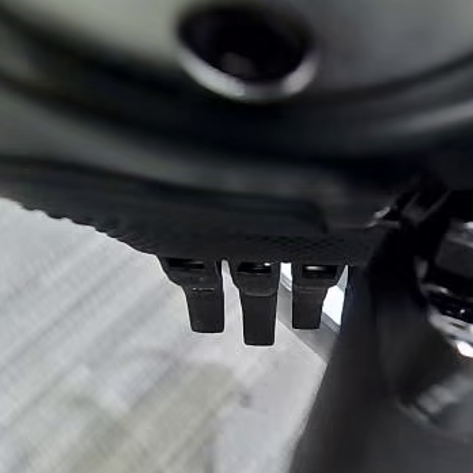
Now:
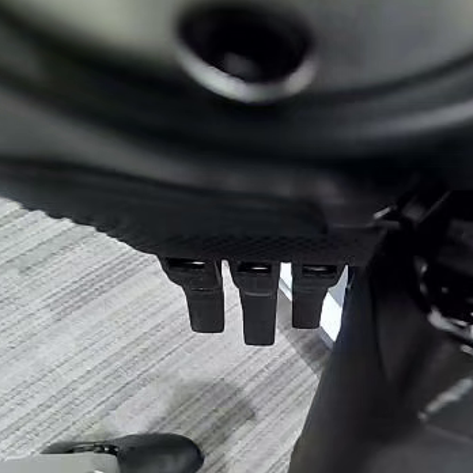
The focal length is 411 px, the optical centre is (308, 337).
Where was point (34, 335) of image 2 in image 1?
[119, 431]
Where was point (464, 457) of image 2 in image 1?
on the gripper
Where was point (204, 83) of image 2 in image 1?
on the gripper
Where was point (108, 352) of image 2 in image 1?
[189, 434]
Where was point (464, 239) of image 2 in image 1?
on the gripper
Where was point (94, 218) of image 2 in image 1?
on the gripper
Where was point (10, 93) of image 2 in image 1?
on the gripper
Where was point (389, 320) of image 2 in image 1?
on the gripper
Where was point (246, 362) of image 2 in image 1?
hidden
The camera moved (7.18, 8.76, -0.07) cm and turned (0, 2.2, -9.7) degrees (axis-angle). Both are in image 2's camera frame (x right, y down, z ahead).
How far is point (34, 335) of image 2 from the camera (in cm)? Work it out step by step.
Same point in image 1: (119, 431)
Lens distortion: small
Without the rotation = (119, 431) rotated by (0, -2.2, 9.7) degrees = (86, 398)
Disparity in y = 398 - 335 = 63 px
Pixels from centre = 398 - 337 = 61 px
Depth = (focal length × move down - pixels from centre × move ahead) / disparity = (411 × 8.76 - 61 × (-0.07)) / 63 = (3600.36 - (-4.27)) / 63 = 3604.63 / 63 = 57.2 cm
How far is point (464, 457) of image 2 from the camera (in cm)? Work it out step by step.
Same point in image 1: it moves with the camera, so can't triangulate
Depth ≈ 6.8 cm
